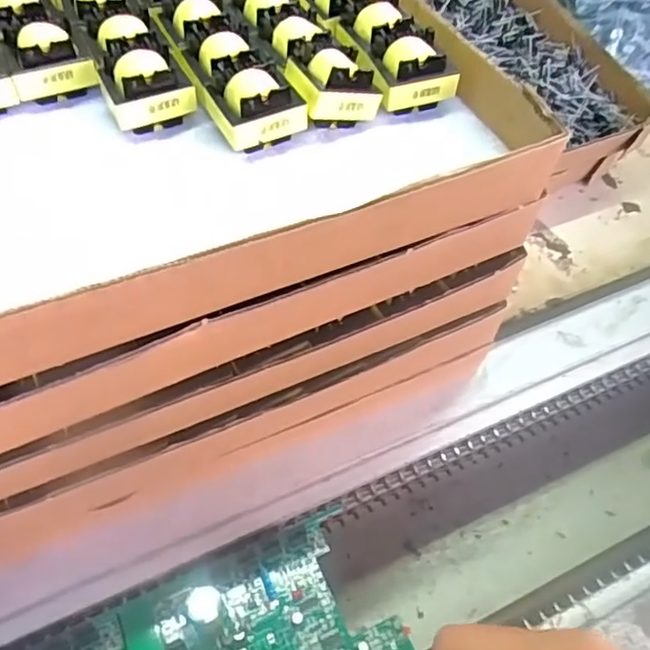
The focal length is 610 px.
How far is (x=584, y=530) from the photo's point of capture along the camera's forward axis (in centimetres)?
44.0

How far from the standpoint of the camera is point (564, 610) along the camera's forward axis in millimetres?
309

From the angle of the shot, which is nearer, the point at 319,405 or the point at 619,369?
the point at 319,405

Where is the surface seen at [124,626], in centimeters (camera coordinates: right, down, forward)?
(-10.1, 15.1, 30.5)

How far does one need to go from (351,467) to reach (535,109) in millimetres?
209

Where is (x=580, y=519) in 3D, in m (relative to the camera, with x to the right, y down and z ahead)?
(0.187, 0.142, 0.445)

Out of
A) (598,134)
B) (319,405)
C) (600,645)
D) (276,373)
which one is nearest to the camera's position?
(600,645)

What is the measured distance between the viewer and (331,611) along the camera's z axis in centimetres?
31.2

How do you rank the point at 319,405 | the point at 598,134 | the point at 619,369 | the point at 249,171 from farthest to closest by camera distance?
the point at 598,134, the point at 619,369, the point at 319,405, the point at 249,171

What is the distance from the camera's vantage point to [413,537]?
0.434m

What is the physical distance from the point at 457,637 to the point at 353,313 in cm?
13.5

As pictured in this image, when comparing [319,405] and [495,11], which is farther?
[495,11]

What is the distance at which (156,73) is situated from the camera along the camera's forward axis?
0.251 m

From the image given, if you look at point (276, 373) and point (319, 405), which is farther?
point (319, 405)

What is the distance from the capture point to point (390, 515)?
437 millimetres

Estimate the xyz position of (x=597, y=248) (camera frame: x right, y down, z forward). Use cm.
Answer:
(21.5, -6.1, 48.1)

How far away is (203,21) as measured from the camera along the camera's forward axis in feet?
0.905

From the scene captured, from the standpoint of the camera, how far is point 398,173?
0.254 metres

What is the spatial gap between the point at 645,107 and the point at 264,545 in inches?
16.80

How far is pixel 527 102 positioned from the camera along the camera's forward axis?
0.824 feet

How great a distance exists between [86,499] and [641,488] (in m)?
0.391

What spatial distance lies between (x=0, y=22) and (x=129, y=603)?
0.282m

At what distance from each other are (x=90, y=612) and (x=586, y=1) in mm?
579
